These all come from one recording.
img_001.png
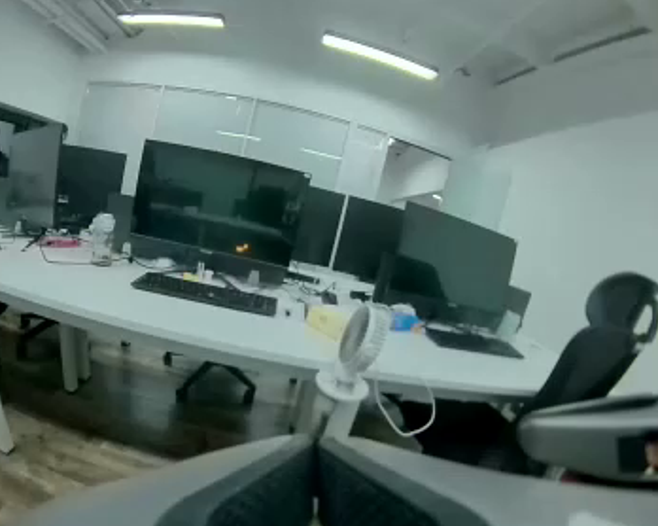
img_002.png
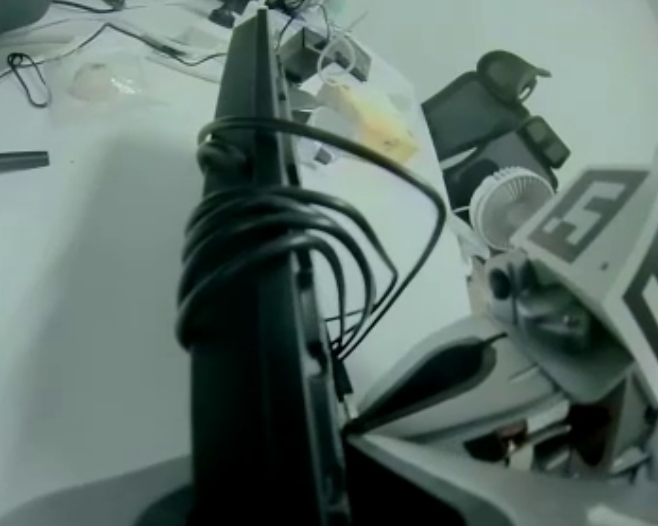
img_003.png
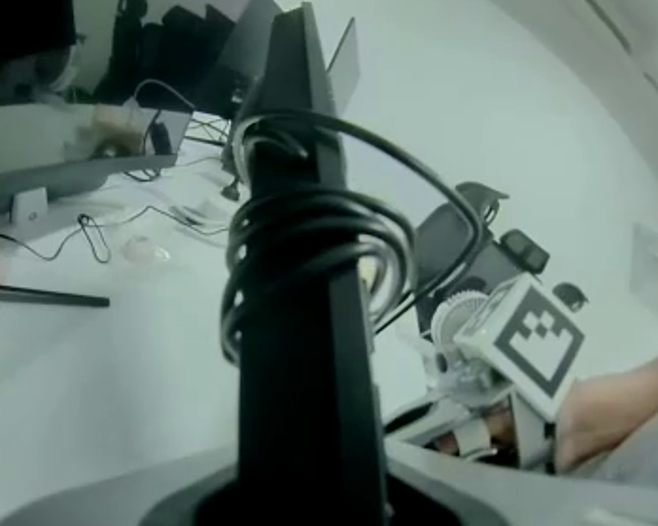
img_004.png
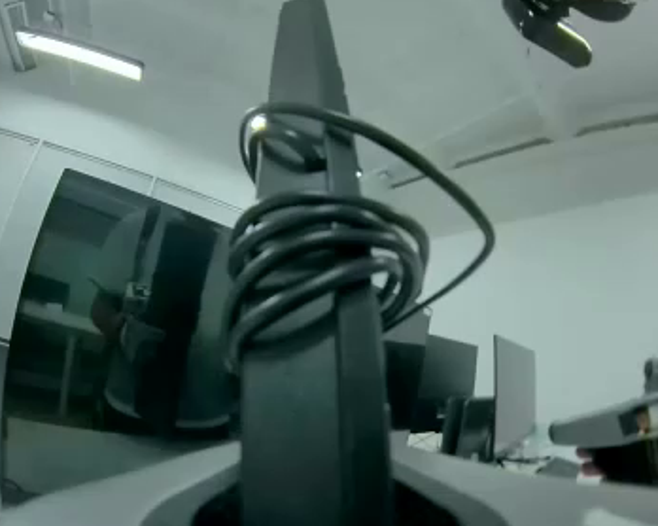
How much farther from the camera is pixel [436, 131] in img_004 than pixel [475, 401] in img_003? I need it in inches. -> 113.4 inches
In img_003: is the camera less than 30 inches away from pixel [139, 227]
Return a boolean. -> true
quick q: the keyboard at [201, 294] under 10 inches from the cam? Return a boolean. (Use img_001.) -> false
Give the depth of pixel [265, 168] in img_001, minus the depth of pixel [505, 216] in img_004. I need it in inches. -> -66.4 inches
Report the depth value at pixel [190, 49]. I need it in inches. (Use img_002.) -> approximately 10.8 inches
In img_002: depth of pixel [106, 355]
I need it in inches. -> approximately 4.1 inches
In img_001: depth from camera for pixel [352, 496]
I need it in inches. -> approximately 3.0 inches
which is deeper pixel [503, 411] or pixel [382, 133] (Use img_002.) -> pixel [382, 133]
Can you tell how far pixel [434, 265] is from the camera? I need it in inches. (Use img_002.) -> approximately 13.2 inches
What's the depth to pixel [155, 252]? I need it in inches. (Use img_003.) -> approximately 12.8 inches
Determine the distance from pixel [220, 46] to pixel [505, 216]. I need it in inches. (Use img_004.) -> approximately 127.3 inches
